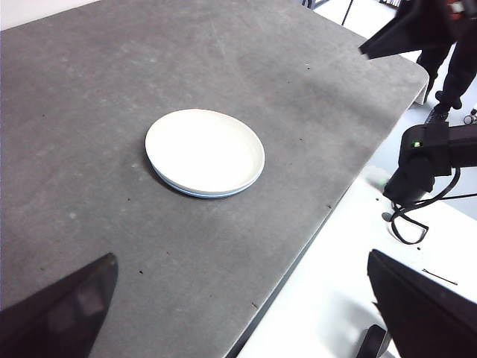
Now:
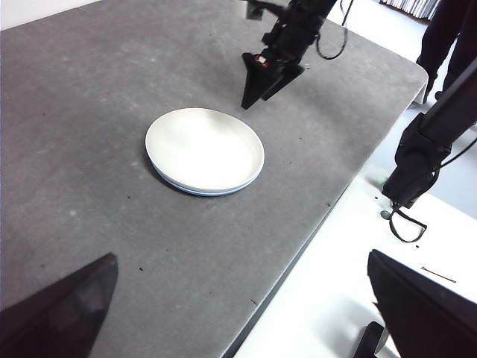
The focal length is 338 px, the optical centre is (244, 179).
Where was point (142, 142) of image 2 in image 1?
[142, 143]
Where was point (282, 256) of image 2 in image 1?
[283, 259]
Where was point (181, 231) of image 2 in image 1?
[181, 233]
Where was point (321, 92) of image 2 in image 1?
[322, 92]
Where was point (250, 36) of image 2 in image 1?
[250, 36]
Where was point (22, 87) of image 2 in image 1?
[21, 88]
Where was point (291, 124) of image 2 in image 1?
[292, 125]
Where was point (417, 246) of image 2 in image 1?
[419, 248]
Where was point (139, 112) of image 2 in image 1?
[139, 113]
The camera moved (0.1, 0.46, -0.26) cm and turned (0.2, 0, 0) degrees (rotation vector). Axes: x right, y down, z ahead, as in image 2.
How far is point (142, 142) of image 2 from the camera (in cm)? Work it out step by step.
In image 1: (142, 143)
Lens distortion: small
With the camera's turn undone = (142, 143) rotated by (-0.2, 0, 0) degrees = (142, 144)
Disparity in y = 144 - 142 = 2 px, too small to triangulate
Depth ~ 60.5 cm
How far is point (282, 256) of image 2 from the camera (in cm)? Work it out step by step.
In image 1: (283, 259)
Lens distortion: small
With the camera's turn undone = (283, 259) rotated by (-0.2, 0, 0) degrees = (283, 260)
Disparity in y = 260 - 256 = 4 px, too small to triangulate
Depth ~ 50.9 cm
